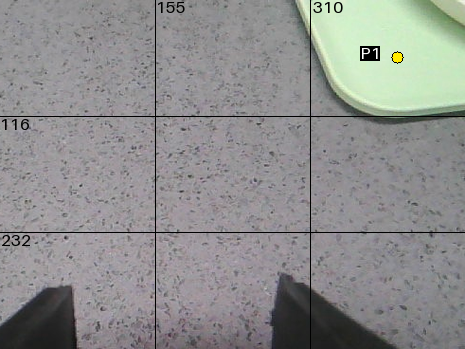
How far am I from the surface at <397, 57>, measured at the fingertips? 26.8cm
